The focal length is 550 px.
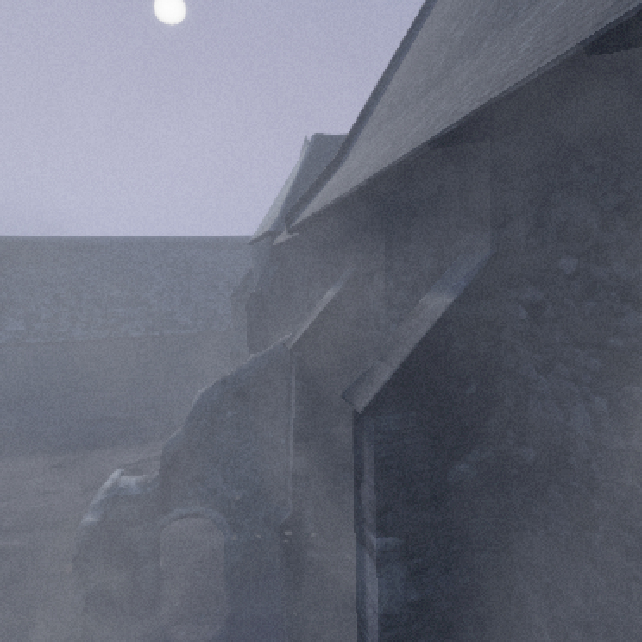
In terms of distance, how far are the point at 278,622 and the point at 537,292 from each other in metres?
8.76

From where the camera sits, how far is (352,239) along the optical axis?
8727 millimetres

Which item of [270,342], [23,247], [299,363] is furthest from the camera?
[23,247]

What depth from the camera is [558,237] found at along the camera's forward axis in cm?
351

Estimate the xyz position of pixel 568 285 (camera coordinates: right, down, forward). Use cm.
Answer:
(164, -23, 346)

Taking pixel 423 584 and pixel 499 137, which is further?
pixel 423 584

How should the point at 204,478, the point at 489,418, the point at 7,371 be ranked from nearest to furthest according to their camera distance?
the point at 489,418 < the point at 204,478 < the point at 7,371

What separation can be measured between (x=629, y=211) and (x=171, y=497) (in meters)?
10.8

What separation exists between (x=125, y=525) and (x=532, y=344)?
990cm

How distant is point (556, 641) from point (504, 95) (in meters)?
3.69

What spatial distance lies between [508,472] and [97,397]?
95.0 feet

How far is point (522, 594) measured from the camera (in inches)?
173

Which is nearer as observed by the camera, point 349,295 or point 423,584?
point 423,584

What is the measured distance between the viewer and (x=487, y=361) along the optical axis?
14.3 feet

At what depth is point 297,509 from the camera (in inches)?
343

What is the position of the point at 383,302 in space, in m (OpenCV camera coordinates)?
(0.87, -0.27, 7.33)

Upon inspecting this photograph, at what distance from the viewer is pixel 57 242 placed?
127ft

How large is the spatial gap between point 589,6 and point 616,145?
81 cm

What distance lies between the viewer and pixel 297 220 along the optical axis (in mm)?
12015

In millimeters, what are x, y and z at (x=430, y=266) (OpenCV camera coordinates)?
(1172, -591, 5710)

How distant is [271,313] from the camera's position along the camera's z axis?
2065cm

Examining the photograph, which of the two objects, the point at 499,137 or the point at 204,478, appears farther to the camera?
the point at 204,478

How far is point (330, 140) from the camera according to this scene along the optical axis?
24.0 metres
